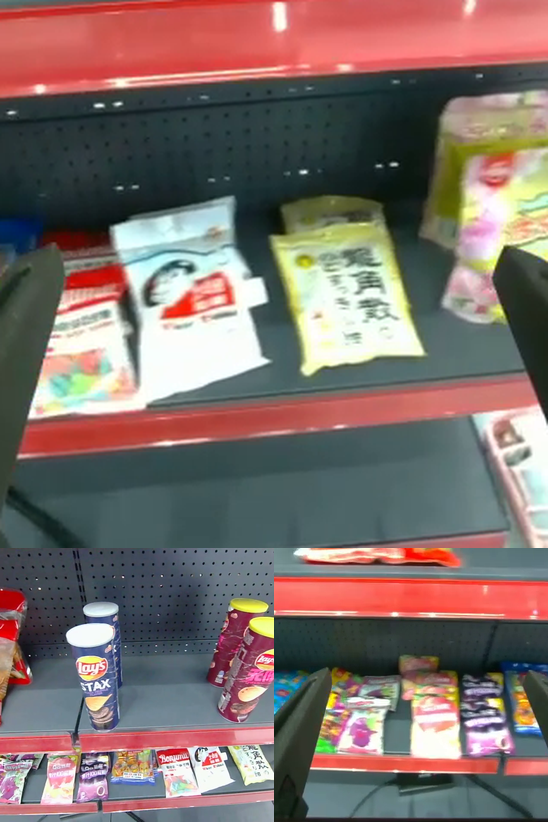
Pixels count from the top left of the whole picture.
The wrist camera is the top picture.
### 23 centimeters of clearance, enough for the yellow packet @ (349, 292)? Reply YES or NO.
YES.

